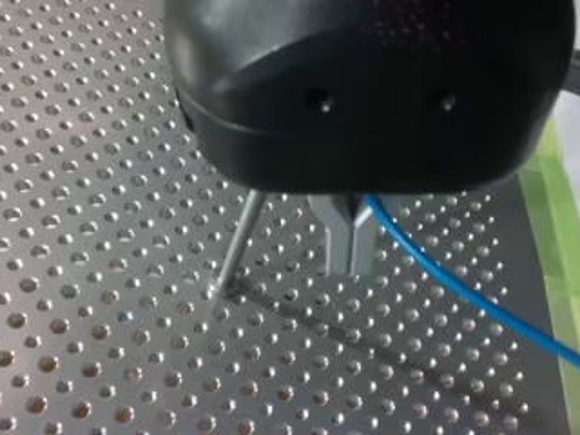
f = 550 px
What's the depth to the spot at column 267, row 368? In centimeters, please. Estimated at 30.4 cm.
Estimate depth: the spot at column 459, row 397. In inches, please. The spot at column 459, row 397 sits about 12.7 in away.
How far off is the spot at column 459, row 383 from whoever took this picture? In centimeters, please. Around 32.9 cm.
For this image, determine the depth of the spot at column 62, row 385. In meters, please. Somewhere near 0.274 m.
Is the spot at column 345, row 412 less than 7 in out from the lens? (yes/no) no
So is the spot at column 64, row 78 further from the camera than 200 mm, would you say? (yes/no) yes
